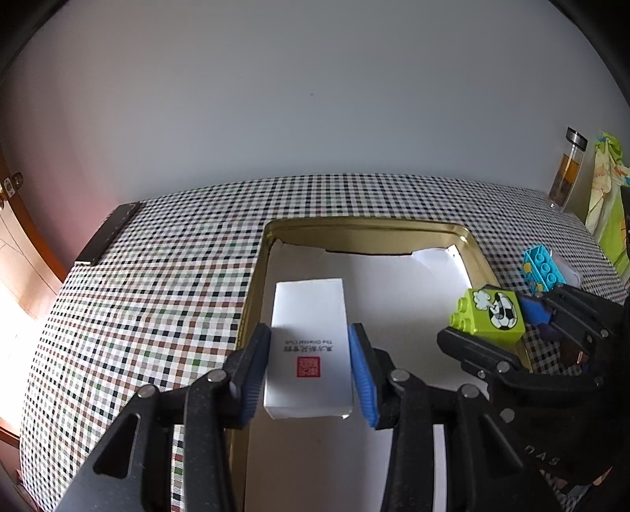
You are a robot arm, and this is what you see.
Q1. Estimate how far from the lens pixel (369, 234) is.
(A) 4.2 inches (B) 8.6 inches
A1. B

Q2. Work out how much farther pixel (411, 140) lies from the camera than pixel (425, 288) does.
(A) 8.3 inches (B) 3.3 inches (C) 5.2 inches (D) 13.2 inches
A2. C

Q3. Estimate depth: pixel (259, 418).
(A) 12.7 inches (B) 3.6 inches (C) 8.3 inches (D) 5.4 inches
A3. D

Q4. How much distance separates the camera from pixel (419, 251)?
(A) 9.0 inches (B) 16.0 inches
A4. A

